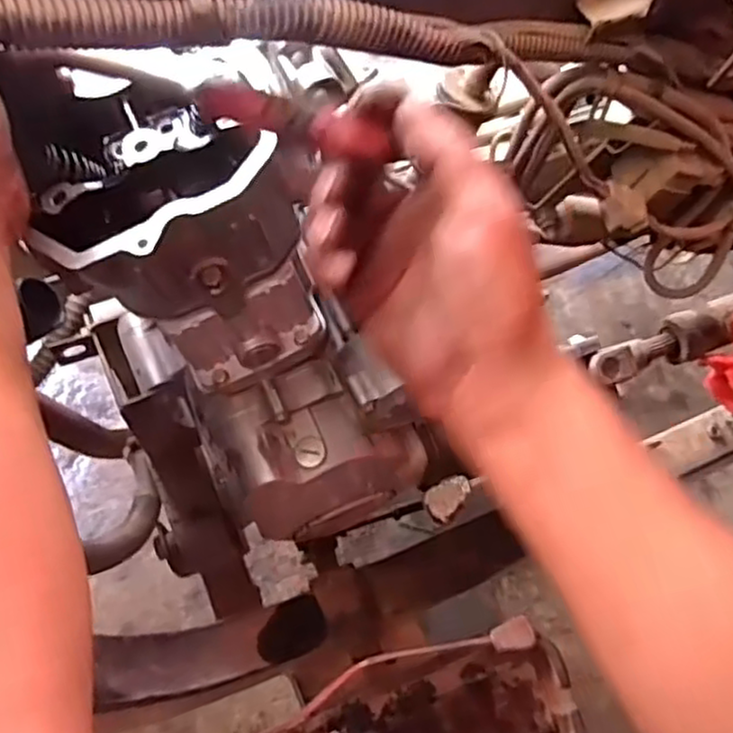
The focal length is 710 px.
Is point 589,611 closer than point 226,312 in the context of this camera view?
Yes

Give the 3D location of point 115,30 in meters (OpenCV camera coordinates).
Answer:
(-0.096, -0.128, 0.278)

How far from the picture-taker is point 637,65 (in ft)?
1.37

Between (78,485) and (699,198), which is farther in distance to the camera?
(78,485)

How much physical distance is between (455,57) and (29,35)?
188mm

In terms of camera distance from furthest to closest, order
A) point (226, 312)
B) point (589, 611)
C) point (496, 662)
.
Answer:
point (496, 662) → point (226, 312) → point (589, 611)

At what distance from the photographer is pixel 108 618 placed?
35.62 inches

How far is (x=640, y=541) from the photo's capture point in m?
0.28

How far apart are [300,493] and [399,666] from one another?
0.858 feet

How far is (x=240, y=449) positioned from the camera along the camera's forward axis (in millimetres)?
504

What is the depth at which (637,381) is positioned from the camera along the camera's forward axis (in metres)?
1.11

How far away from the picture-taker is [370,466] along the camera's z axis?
0.51 m

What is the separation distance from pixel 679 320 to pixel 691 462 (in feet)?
0.51

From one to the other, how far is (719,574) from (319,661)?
0.41 m

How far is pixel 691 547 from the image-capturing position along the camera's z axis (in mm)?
284

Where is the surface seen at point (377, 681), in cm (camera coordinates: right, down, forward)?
(1.1, 29.3, 64.6)

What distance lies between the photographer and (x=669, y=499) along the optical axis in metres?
0.30

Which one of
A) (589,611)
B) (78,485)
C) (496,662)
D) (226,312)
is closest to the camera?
(589,611)

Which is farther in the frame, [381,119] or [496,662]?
[496,662]

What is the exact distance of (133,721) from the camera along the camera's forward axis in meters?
0.48

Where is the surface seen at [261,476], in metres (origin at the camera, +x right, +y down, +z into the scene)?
(-0.073, 0.079, 0.498)

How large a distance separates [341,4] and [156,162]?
13.7 cm
